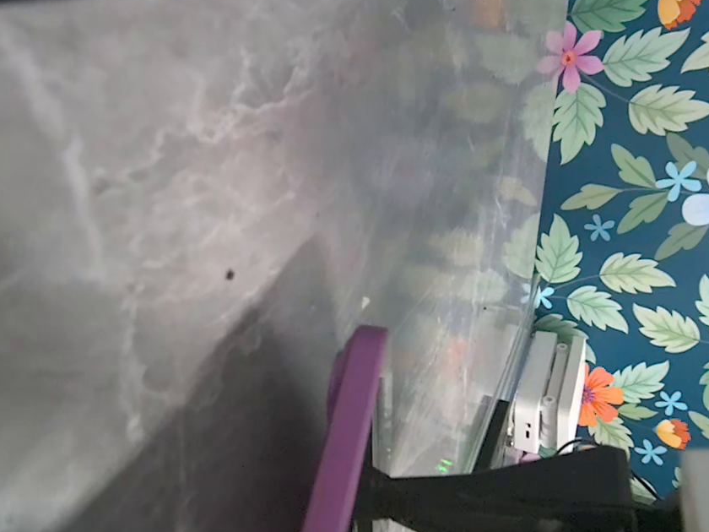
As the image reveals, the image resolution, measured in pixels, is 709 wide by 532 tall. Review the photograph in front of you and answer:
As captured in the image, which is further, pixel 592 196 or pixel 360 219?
pixel 592 196

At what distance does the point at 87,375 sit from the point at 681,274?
26.75 inches

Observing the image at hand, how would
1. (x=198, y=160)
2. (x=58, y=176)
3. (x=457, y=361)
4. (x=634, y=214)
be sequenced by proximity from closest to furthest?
(x=58, y=176)
(x=198, y=160)
(x=457, y=361)
(x=634, y=214)

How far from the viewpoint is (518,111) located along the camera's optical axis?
1.245ft

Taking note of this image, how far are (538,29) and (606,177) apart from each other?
0.927 feet

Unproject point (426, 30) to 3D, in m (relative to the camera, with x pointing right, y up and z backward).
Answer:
(0.022, 0.070, -0.186)

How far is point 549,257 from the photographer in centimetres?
69.0

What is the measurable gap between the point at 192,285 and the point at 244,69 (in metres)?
0.04

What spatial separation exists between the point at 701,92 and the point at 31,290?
2.104 ft

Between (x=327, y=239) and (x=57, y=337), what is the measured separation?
79mm

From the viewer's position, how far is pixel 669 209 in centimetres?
61.9

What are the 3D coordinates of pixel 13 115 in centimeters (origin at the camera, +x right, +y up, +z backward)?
(-3.8, 1.6, -6.0)

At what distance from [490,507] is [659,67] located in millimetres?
535

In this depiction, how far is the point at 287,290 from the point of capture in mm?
126

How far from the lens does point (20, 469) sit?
6.7cm

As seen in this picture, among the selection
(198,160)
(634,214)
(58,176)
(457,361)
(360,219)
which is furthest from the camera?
(634,214)

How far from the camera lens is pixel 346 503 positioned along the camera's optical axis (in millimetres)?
95

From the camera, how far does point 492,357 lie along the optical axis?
0.46 m

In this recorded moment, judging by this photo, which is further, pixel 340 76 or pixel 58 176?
pixel 340 76

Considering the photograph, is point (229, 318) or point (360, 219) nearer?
point (229, 318)

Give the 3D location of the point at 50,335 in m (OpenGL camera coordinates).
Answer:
(-0.039, -0.008, -0.069)

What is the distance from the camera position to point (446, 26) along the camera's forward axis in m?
0.21

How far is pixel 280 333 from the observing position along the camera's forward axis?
0.412ft
